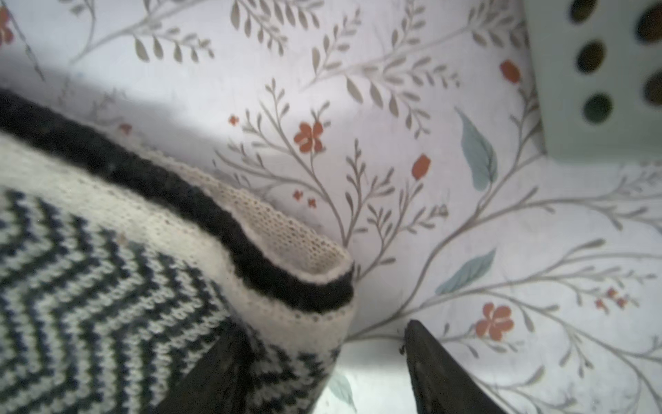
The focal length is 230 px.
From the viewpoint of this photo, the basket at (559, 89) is 0.08 m away.
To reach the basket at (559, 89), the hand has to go right.
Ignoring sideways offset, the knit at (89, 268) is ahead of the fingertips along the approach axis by 0.01 m.
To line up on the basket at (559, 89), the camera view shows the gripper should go up.
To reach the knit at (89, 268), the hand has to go left.
